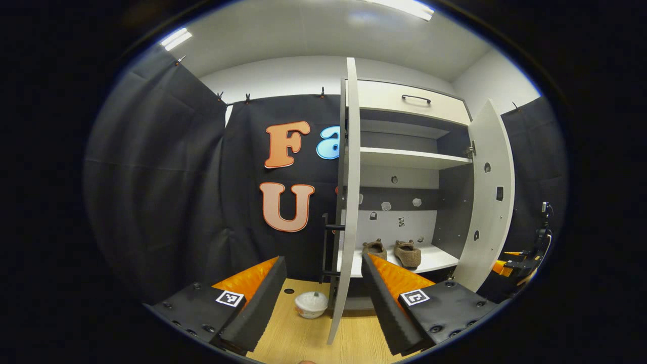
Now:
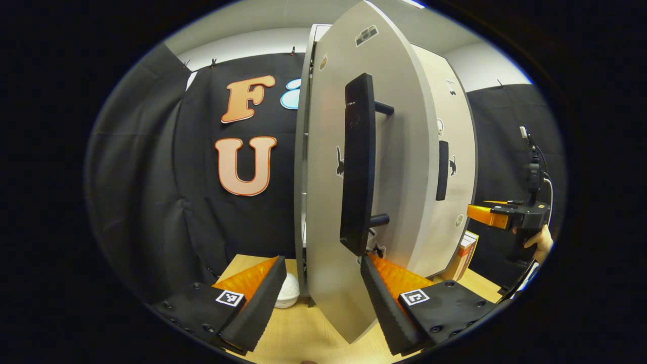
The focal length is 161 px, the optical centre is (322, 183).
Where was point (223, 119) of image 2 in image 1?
[266, 164]
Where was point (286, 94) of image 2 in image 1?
[321, 144]
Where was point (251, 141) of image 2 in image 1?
[293, 188]
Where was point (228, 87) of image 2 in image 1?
[267, 130]
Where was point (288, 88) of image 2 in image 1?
[322, 136]
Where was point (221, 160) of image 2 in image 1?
[265, 200]
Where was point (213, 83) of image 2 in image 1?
[251, 122]
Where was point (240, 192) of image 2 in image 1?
[282, 228]
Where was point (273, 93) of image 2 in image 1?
[309, 141]
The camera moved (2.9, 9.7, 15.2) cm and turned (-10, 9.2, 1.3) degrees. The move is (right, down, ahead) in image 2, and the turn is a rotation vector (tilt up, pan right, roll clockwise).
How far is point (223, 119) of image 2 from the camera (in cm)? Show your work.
Match in image 1: (266, 164)
Lens distortion: too large to triangulate
Depth by eye: about 65.1 cm
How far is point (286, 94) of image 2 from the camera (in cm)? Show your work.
Match in image 1: (321, 144)
Lens distortion: too large to triangulate
Depth by eye: about 67.7 cm
